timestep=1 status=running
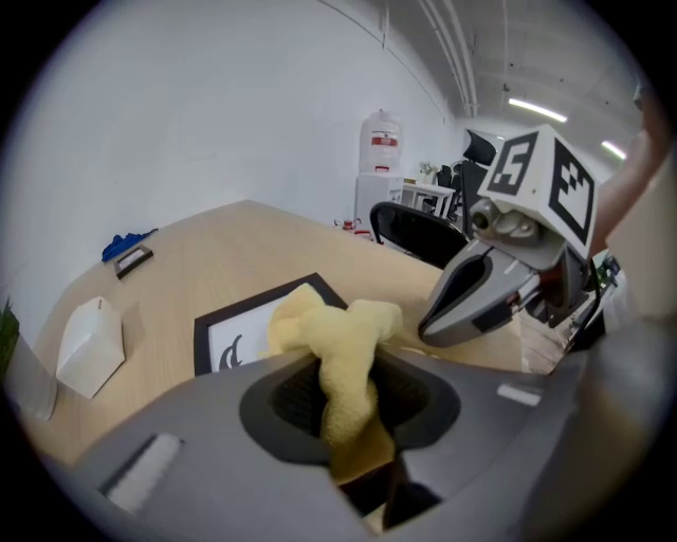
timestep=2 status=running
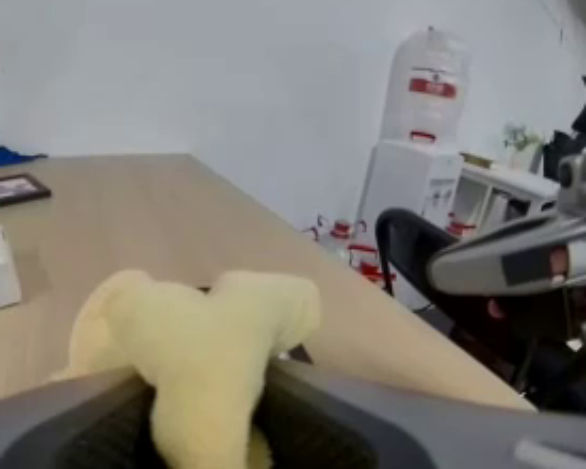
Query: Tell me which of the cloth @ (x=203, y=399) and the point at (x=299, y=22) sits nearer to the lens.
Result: The cloth @ (x=203, y=399), it seems.
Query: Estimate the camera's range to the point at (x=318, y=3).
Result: Depth: 100.2 cm.
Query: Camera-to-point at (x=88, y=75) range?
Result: About 68.2 cm from the camera.
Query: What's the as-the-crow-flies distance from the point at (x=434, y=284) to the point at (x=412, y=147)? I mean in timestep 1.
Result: roughly 219.8 cm
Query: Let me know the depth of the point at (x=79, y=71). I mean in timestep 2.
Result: Somewhere near 66.4 cm.
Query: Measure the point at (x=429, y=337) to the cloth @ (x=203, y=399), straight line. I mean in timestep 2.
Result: I get 32.9 cm.
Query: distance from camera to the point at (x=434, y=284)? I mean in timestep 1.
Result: Around 20.7 cm.
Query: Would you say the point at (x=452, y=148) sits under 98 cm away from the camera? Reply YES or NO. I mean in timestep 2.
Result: NO
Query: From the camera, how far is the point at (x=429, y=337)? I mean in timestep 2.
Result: The point at (x=429, y=337) sits about 35.2 cm away.
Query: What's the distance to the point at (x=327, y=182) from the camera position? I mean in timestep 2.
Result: The camera is 135.9 cm from the point at (x=327, y=182).
